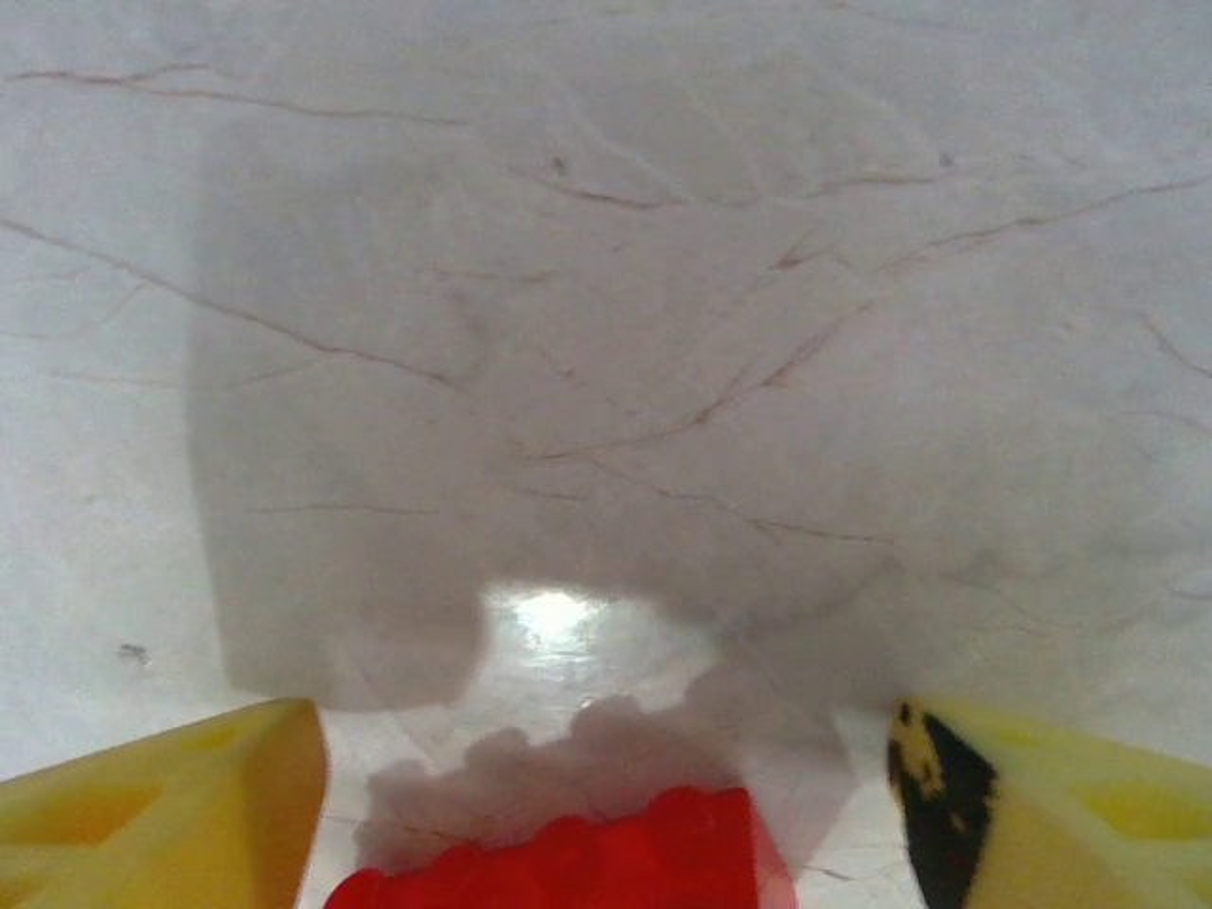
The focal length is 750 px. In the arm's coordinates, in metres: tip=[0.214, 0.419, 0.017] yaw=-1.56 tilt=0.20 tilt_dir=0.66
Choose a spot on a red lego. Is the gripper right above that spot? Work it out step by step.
Red lego: pixel (695, 851)
Where the gripper would land: (611, 722)
Gap right in the picture ≈ 0.011 m
Gap up in the picture ≈ -0.006 m
Picture right, in the arm's axes = (cos(yaw), sin(yaw)) = (cos(-1.56), sin(-1.56)) = (0.011, -1.000)
Picture up, in the arm's axes = (-sin(yaw), cos(yaw)) = (1.000, 0.011)
Move = gap right × picture right + gap up × picture up = 0.011 × (0.011, -1.000) + (-0.006) × (1.000, 0.011) = (-0.006, -0.011) m
New position = tip + move = (0.214, 0.419) + (-0.006, -0.011) = (0.208, 0.408) m
Distance to move = √((-0.006)² + (-0.011)²) = 0.013 m
Lined up (within 0.02 m)? 0.013 < 0.02, so yes
